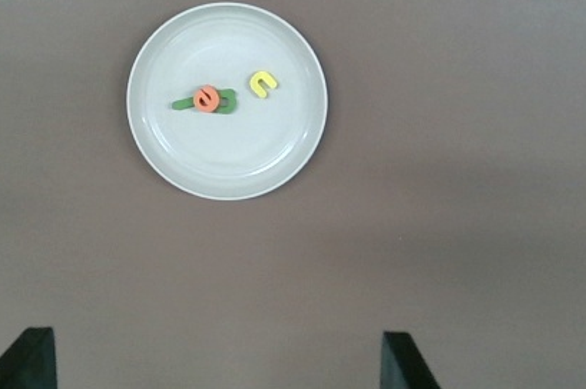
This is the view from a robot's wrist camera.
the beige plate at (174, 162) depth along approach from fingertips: 416mm
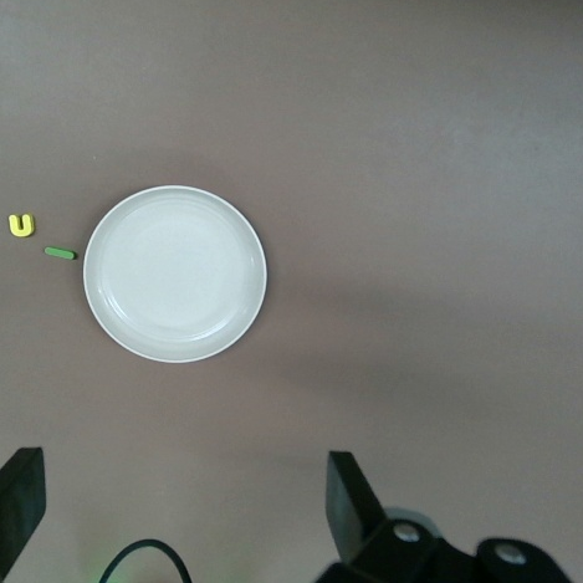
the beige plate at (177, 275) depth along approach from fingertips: 388mm
